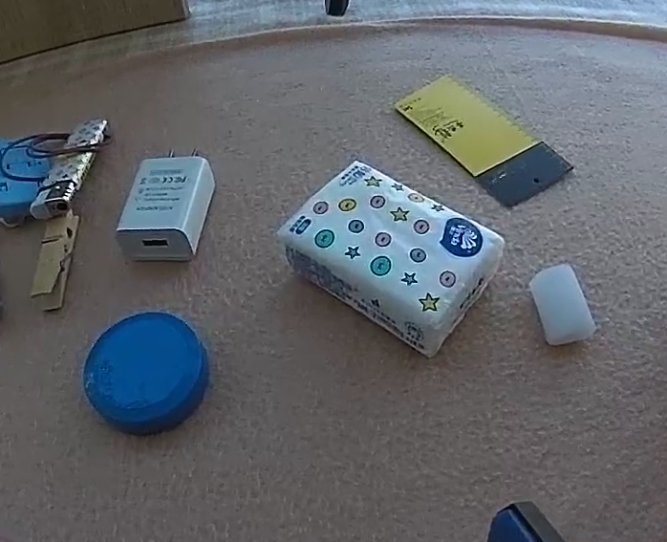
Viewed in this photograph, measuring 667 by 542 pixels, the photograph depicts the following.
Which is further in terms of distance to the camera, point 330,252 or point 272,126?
point 272,126

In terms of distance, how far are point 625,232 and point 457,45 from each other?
0.547 feet

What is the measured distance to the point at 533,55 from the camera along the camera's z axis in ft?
1.12

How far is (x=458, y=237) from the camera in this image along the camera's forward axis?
222mm

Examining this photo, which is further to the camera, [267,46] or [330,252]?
[267,46]

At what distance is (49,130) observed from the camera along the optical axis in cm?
33.6

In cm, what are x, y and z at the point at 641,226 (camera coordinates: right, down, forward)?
(14.9, -2.4, 25.6)

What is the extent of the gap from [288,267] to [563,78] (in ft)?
0.69

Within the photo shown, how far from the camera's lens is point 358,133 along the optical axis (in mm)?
304

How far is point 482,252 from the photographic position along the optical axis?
218 millimetres

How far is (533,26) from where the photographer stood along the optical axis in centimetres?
36.5

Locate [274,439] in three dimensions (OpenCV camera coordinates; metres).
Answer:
(-0.020, 0.060, 0.206)

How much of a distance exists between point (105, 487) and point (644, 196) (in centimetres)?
27.8

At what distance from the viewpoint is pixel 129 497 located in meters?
0.19

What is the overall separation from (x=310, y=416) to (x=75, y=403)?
0.10 meters

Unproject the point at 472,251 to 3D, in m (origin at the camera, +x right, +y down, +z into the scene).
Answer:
(0.052, -0.008, 0.218)

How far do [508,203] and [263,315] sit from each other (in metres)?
0.12

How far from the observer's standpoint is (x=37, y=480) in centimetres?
19.9

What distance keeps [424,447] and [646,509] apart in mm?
88

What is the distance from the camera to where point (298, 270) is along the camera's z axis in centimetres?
24.4

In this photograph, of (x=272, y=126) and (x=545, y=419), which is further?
(x=272, y=126)
